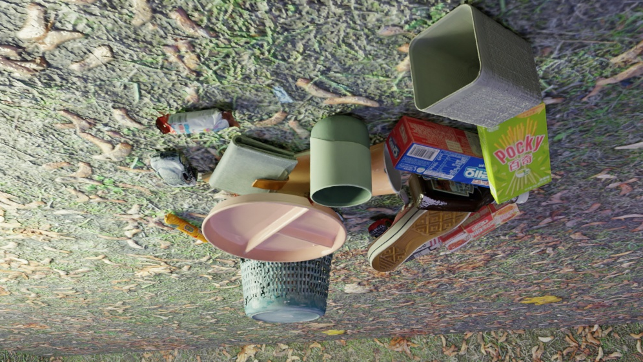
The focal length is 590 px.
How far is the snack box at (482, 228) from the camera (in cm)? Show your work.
Edge pixels: (443, 245), (516, 203)
Real size ≈ 15.7 cm
Apparent size = √((516 - 443)² + (245 - 203)²) = 84 px
Depth = focal length × real size / apparent size = 590 × 15.7 / 84 = 110.3 cm
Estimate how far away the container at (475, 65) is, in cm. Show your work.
Edge pixels: (410, 65), (535, 65)
Real size ≈ 13.4 cm
Apparent size = 535 - 410 = 125 px
Depth = focal length × real size / apparent size = 590 × 13.4 / 125 = 63.2 cm
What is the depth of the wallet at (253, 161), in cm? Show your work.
Edge pixels: (222, 155), (287, 178)
Real size ≈ 10.5 cm
Apparent size = √((287 - 222)² + (178 - 155)²) = 69 px
Depth = focal length × real size / apparent size = 590 × 10.5 / 69 = 89.8 cm
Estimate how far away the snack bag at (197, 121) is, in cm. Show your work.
Edge pixels: (156, 126), (234, 117)
Real size ≈ 10.2 cm
Apparent size = √((234 - 156)² + (126 - 117)²) = 79 px
Depth = focal length × real size / apparent size = 590 × 10.2 / 79 = 76.2 cm
